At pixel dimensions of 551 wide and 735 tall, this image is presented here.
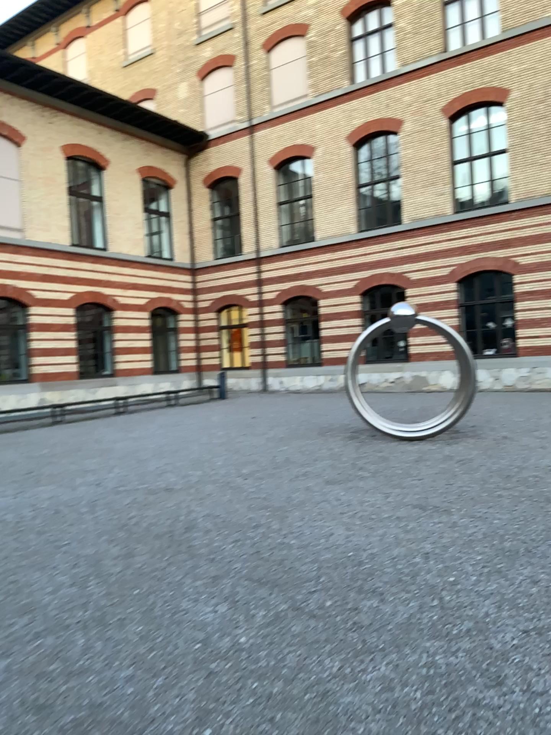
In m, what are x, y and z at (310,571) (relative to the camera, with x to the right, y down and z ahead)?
(0.24, 1.44, 4.16)

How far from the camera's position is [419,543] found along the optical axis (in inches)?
180

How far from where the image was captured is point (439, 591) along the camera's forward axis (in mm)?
3689

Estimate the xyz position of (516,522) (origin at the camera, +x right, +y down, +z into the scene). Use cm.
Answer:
(188, 127, 476)

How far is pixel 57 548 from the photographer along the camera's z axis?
16.0 ft

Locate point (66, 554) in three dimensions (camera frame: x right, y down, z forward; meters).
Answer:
(-1.61, 1.51, 4.75)

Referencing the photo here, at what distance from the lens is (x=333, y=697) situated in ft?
8.79

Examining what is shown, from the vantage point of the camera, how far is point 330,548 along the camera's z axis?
15.0 feet

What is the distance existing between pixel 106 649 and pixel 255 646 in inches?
31.0

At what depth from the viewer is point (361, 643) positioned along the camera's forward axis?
10.3 ft

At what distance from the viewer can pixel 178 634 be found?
3334mm

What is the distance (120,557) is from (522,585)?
2.81 metres

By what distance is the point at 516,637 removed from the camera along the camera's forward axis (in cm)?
307

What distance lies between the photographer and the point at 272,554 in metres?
4.53
